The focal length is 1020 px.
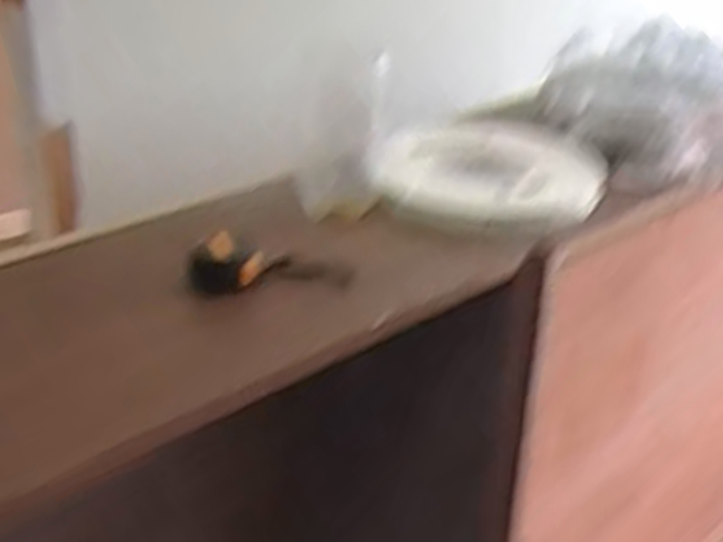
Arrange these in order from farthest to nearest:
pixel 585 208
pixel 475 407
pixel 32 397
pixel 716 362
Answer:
pixel 716 362
pixel 475 407
pixel 585 208
pixel 32 397

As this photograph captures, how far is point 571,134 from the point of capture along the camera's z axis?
4.294 ft

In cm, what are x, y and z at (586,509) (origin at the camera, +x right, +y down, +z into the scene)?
(30.2, 32.0, 136.9)

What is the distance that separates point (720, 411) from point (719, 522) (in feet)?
0.940

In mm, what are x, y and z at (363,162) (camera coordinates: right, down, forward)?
(2, -127, 1196)

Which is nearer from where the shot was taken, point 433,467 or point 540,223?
point 540,223

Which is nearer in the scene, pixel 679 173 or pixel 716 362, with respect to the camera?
pixel 679 173

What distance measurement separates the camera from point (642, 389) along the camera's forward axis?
1336 millimetres

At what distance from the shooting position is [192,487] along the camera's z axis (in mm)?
1207

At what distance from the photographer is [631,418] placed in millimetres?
1350

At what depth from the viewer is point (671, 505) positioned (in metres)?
1.569

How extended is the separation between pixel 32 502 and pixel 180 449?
482mm

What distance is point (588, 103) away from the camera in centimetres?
130.7

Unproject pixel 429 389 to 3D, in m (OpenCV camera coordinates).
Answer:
(0.082, 0.144, 1.245)

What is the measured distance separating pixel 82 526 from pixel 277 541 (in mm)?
263

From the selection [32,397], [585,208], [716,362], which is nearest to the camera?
[32,397]

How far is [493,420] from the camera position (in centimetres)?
129.1

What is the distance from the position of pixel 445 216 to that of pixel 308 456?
368 mm

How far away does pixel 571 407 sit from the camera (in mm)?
1220

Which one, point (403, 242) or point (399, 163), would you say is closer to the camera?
point (403, 242)

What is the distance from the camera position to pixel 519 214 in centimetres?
111.5

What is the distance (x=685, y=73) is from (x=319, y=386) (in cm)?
70.2

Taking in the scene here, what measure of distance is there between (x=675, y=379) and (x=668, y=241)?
24.9cm
